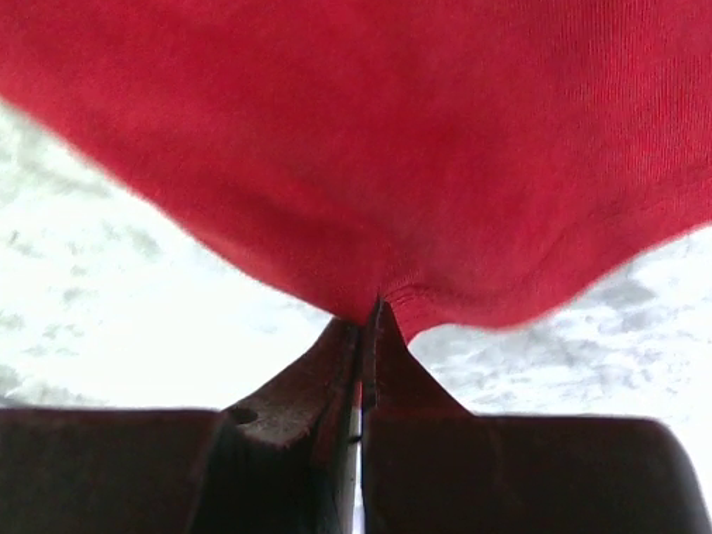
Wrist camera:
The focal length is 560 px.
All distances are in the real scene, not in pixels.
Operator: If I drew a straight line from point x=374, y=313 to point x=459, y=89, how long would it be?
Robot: approximately 5.5 cm
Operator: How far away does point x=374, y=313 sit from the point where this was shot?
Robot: approximately 13.3 cm
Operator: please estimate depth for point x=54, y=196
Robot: approximately 13.1 cm
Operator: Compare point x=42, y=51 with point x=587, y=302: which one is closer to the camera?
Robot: point x=42, y=51
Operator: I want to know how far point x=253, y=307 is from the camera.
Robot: approximately 17.1 cm
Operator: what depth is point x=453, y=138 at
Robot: approximately 12.3 cm
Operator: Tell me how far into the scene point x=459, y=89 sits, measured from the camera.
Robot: approximately 11.3 cm
